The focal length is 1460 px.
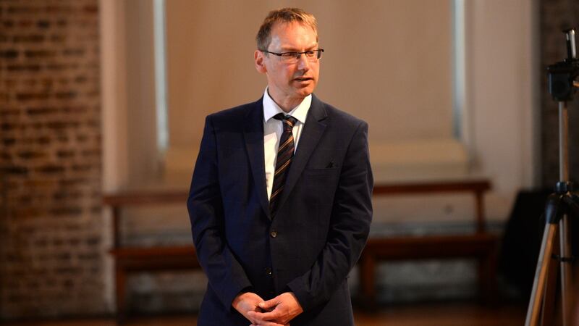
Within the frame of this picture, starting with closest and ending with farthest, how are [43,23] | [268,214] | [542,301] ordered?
[268,214] → [542,301] → [43,23]

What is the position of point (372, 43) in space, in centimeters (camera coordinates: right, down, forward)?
(62, -90, 1091)

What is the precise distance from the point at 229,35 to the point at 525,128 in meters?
2.27

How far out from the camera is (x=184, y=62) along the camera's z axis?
35.5 ft

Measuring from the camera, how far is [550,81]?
502cm

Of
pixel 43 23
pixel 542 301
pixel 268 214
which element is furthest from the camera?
pixel 43 23

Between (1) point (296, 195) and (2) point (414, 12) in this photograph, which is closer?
(1) point (296, 195)

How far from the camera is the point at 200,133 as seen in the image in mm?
10867

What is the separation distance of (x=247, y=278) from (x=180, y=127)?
22.6ft

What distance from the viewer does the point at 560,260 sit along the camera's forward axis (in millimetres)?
4996

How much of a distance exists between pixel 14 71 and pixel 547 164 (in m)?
3.91

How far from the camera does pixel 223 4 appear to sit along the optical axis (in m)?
10.7

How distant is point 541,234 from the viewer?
5.20 meters

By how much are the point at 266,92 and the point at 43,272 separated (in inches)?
243

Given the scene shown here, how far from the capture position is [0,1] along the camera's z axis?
1002 cm

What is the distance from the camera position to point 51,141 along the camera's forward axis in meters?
10.1

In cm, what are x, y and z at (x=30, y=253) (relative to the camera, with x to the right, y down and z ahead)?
(-180, 63, 1014)

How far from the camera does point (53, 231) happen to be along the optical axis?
10180 millimetres

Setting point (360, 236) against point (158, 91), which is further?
point (158, 91)

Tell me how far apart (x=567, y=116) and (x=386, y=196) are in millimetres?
5719

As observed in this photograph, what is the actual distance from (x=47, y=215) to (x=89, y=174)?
0.41 meters

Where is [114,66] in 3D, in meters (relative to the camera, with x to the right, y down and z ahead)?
(-1.21, -0.67, 10.08)
